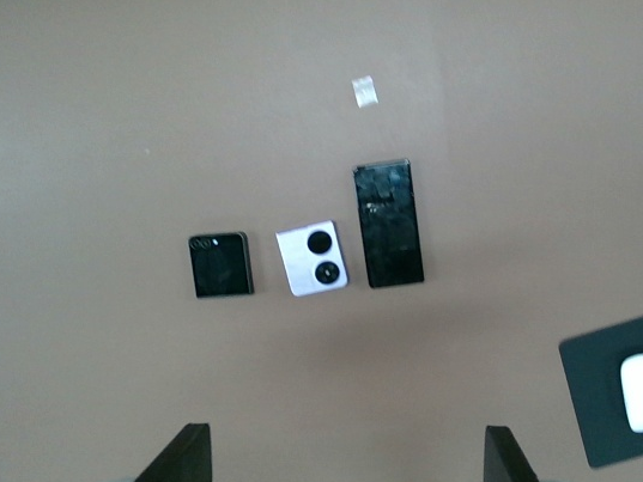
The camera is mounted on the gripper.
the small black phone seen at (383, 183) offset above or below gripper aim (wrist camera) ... 12.2cm up
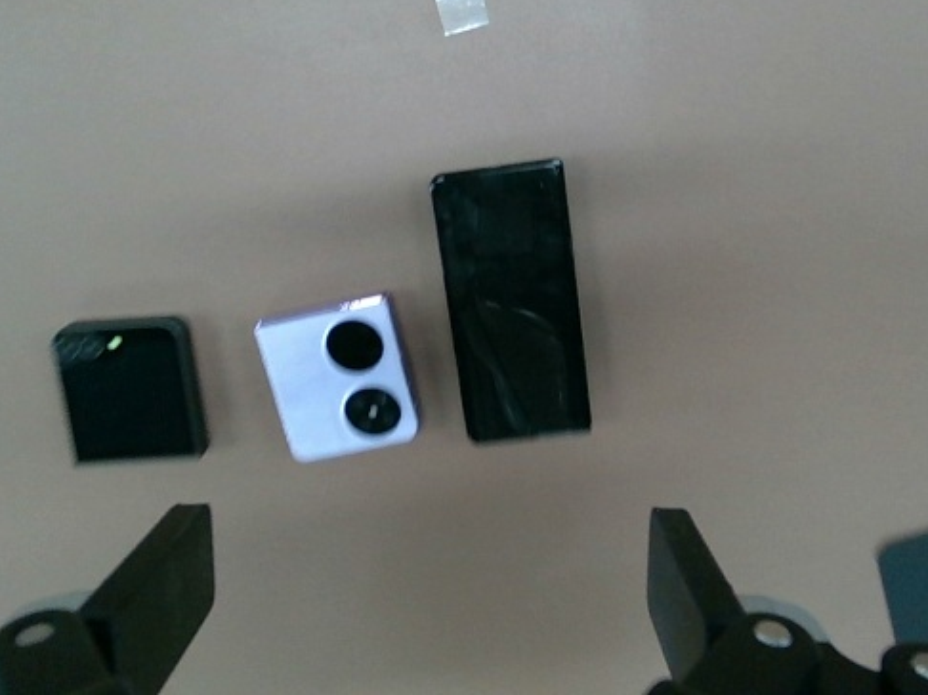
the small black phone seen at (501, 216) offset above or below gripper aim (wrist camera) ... 5.7cm up
